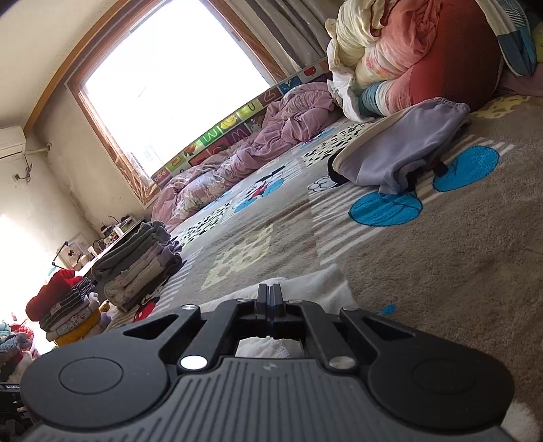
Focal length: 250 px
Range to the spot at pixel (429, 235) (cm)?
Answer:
19.1
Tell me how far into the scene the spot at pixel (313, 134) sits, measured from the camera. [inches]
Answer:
49.1
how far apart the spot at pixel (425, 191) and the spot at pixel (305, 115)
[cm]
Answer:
115.5
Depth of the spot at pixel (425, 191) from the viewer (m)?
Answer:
0.246
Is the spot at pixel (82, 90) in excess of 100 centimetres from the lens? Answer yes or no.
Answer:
Yes
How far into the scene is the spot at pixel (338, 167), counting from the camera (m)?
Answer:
0.414
